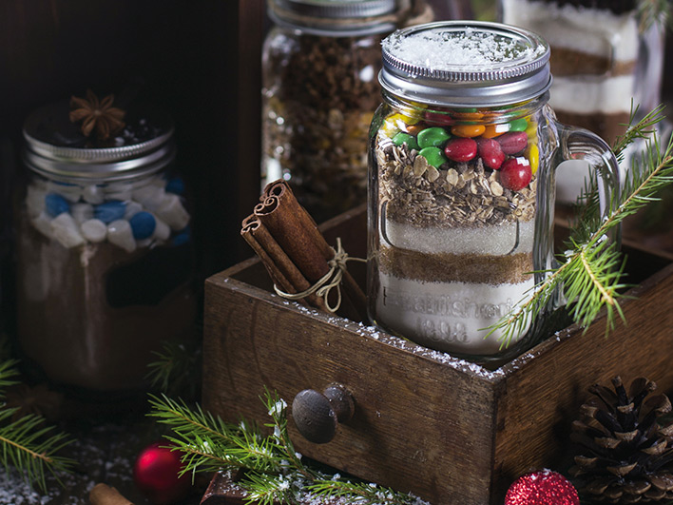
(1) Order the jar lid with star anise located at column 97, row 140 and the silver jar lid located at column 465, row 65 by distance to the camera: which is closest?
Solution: The silver jar lid
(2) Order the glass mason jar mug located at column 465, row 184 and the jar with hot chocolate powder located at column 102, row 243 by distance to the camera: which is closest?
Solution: The glass mason jar mug
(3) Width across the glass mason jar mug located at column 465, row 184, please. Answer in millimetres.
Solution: 101 millimetres
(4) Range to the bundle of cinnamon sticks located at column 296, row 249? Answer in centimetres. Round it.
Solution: 67 centimetres
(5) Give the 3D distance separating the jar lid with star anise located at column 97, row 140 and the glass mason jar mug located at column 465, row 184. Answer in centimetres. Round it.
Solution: 20 centimetres
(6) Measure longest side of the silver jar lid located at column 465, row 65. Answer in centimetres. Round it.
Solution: 7 centimetres
